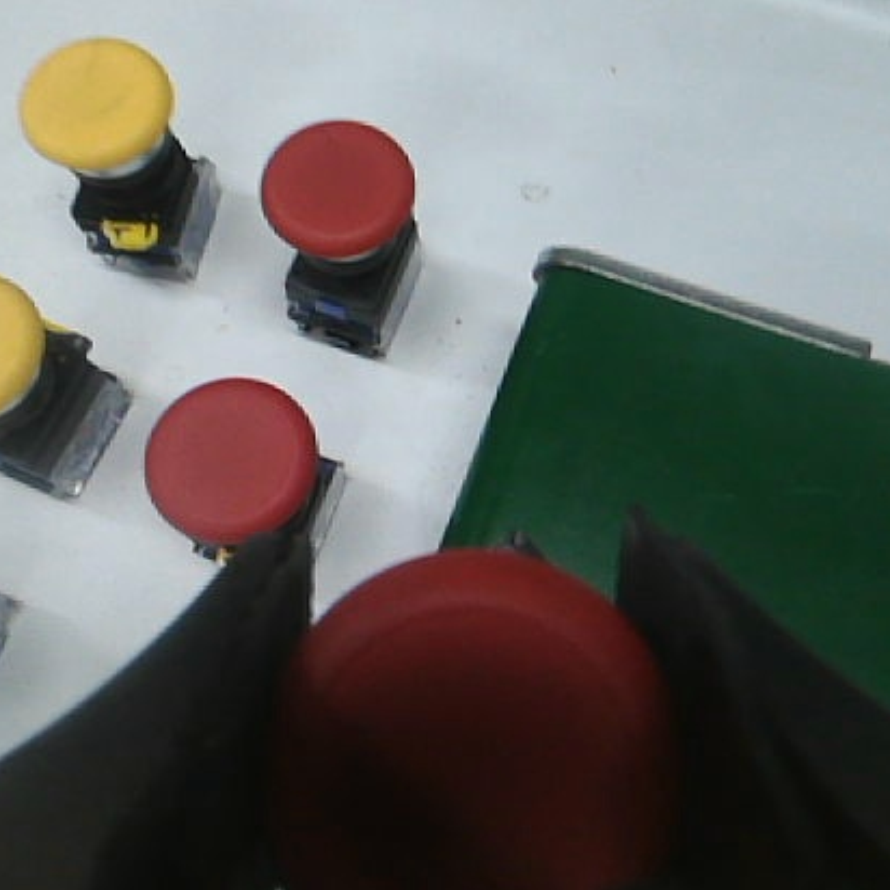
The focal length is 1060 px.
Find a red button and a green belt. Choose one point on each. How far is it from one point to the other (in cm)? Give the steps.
Red button: at (476, 724), depth ~ 9.5 cm
Green belt: at (852, 517), depth ~ 23.7 cm
Difference in the image plane ~ 8.5 cm
Depth difference = 23.7 - 9.5 = 14.2 cm
Straight-line distance = sqrt(difference in the image plane**2 + depth difference**2) = sqrt(8.5**2 + 14.2**2) = 16.5 cm
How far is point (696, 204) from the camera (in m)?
0.339
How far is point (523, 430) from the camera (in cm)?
24.3
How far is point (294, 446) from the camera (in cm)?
23.6
